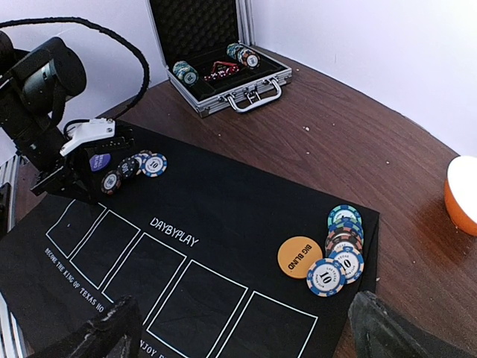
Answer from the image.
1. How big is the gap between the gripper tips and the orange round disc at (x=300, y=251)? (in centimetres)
18.0 centimetres.
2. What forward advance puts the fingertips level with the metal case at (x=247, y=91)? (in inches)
16.0 inches.
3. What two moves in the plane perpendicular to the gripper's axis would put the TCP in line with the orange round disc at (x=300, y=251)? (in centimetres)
Right by 6.2 centimetres, down by 8.9 centimetres.
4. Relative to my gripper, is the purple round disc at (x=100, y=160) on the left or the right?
Left.
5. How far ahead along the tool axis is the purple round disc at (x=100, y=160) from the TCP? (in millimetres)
305 millimetres.
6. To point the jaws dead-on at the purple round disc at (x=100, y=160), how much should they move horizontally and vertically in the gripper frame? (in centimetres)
Left by 24.6 centimetres, down by 4.1 centimetres.
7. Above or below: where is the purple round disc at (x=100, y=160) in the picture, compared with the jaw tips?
Above.
